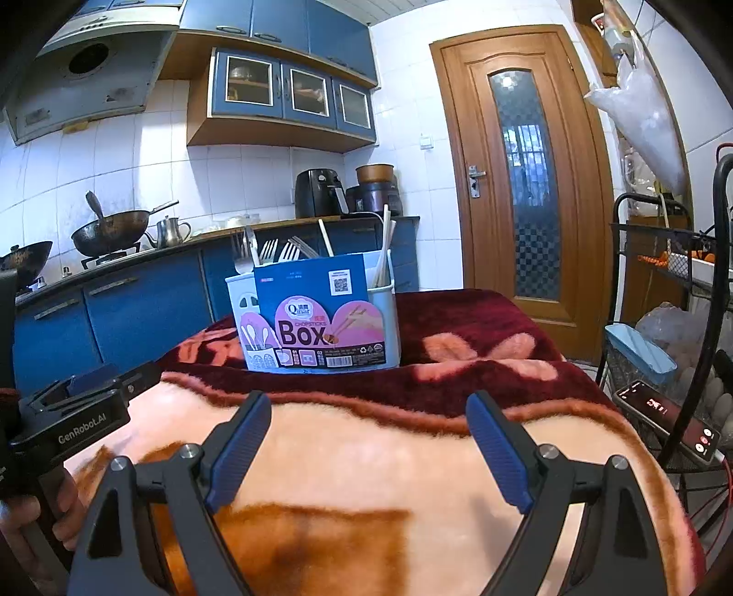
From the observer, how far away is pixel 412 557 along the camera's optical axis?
9.7cm

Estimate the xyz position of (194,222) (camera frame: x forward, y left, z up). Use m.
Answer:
(1.092, 0.817, 0.452)

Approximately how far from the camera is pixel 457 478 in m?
0.142

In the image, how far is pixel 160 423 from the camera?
21.0 cm

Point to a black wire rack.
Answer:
(716, 290)

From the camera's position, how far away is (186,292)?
69.2 centimetres

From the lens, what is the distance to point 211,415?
22.6cm

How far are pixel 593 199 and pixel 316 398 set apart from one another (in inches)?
58.40

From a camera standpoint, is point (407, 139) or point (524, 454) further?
point (407, 139)

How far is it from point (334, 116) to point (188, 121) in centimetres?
78.5

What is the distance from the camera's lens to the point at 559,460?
62mm

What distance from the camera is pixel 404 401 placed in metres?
0.228

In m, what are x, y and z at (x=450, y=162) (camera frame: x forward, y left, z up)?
(1.359, -0.467, 0.874)

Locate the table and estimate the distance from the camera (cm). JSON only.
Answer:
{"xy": [390, 482], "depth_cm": 14.9}

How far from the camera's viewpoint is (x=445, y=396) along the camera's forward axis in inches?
8.90

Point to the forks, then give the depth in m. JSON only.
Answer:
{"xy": [268, 250], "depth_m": 0.356}

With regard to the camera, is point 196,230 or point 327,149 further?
point 327,149

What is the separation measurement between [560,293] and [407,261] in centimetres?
88.5

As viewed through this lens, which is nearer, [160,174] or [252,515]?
[252,515]

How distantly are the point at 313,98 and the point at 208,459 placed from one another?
5.331 ft
